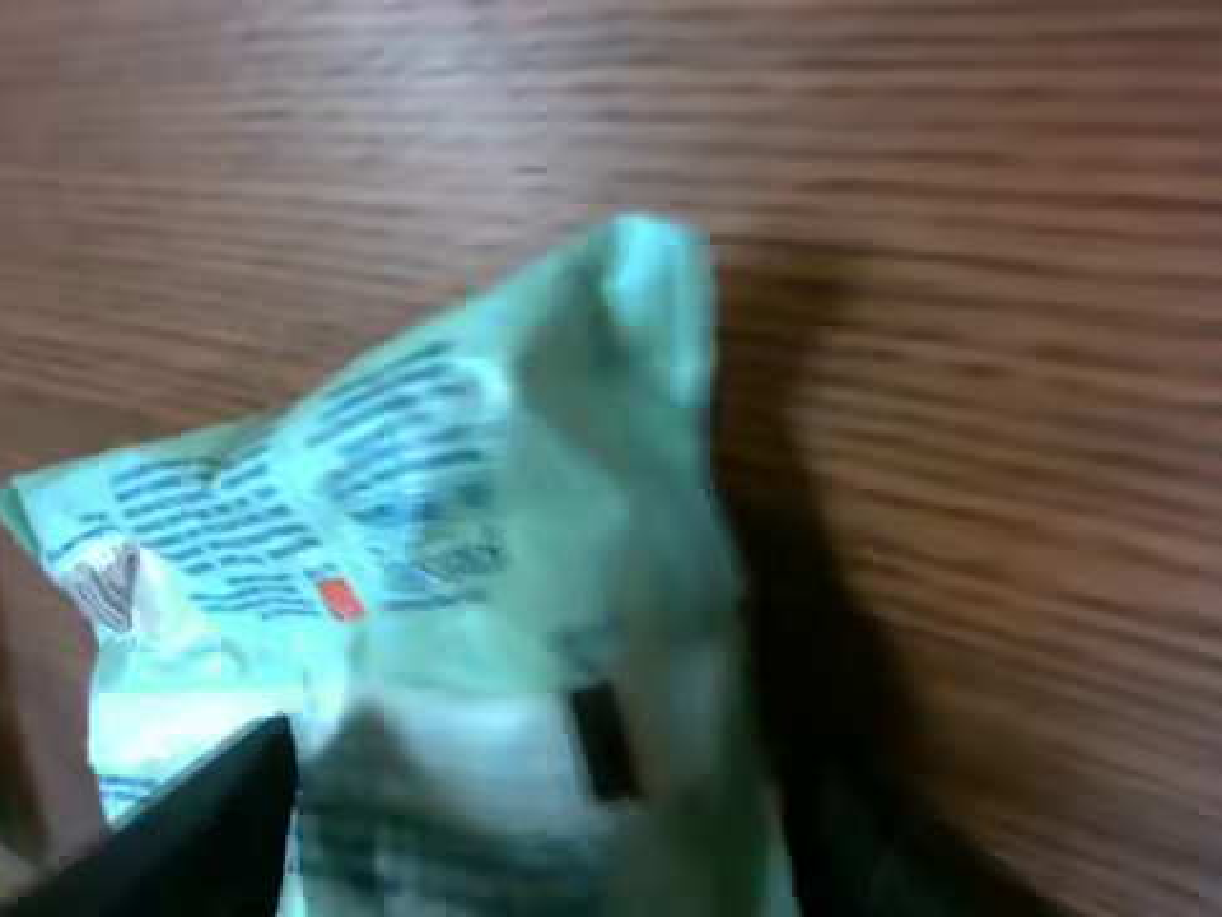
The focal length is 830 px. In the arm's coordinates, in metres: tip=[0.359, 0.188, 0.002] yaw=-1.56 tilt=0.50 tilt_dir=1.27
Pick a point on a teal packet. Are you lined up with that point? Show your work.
Teal packet: at (408, 564)
Spot straight below the gripper: (537, 759)
Gap right in the picture ≈ -0.006 m
Gap up in the picture ≈ 0.029 m
Picture right, in the arm's axes = (cos(yaw), sin(yaw)) = (cos(-1.56), sin(-1.56)) = (0.011, -1.000)
Picture up, in the arm's axes = (-sin(yaw), cos(yaw)) = (1.000, 0.011)
Move = gap right * picture right + gap up * picture up = -0.006 * (0.011, -1.000) + 0.029 * (1.000, 0.011) = (0.029, 0.006) m
Target = tip + move = (0.359, 0.188) + (0.029, 0.006) = (0.388, 0.194) m
Distance to move = sqrt(0.029^2 + 0.006^2) = 0.030 m
Lined up (within 0.02 m)? 0.030 >= 0.02, so no
